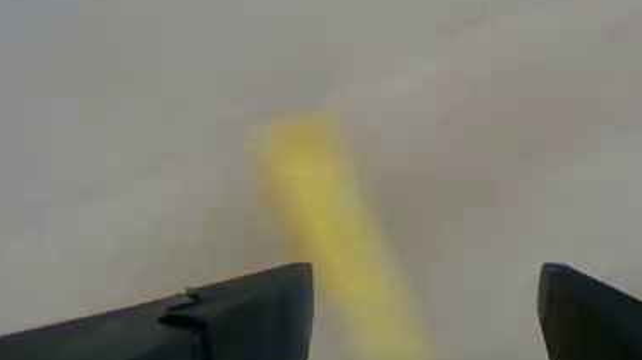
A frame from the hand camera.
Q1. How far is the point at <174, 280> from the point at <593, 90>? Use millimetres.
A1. 143 millimetres

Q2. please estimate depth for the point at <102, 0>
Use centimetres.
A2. 15.7 centimetres

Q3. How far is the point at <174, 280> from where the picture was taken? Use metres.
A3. 0.160 metres

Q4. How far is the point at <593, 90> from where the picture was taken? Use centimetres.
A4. 17.5 centimetres

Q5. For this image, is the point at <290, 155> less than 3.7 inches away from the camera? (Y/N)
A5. N

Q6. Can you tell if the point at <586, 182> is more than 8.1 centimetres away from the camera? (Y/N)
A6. Y

